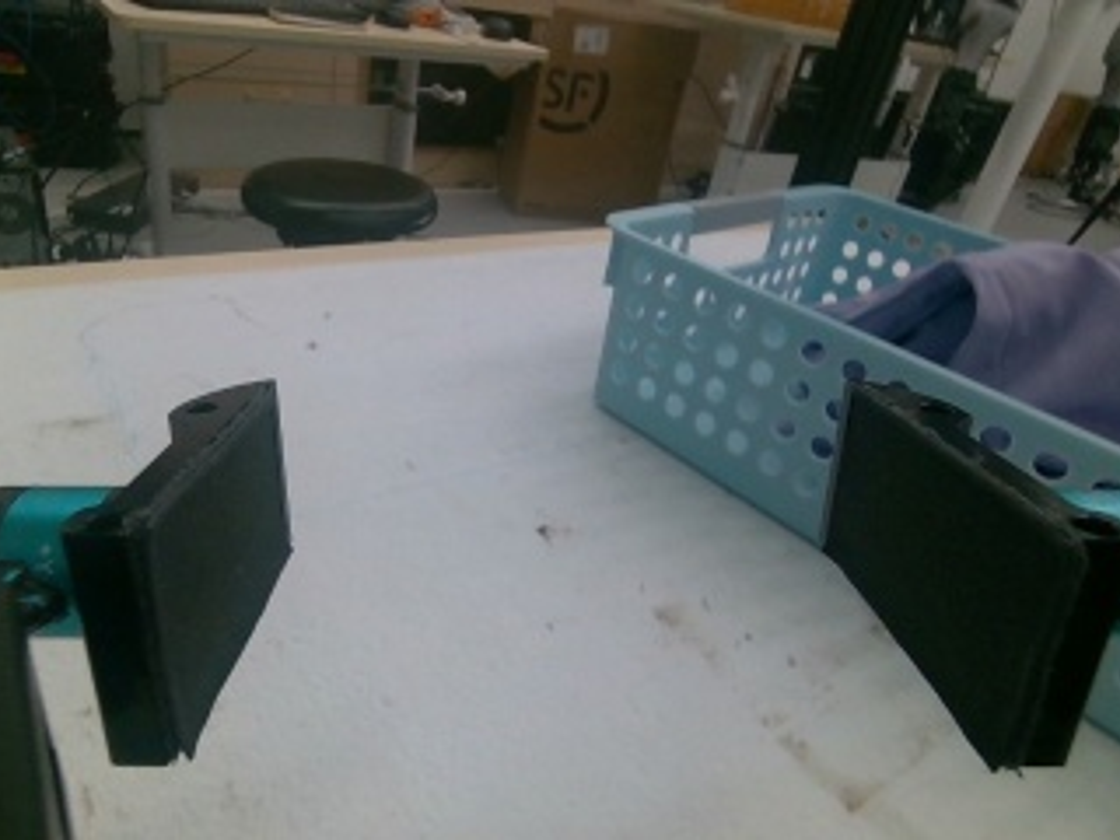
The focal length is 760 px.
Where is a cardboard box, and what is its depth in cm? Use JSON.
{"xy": [596, 106], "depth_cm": 250.8}
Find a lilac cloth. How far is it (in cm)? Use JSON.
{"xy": [1086, 330], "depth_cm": 26.2}
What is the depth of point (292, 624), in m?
0.217
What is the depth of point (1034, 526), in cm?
6.7
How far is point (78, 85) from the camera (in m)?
2.333
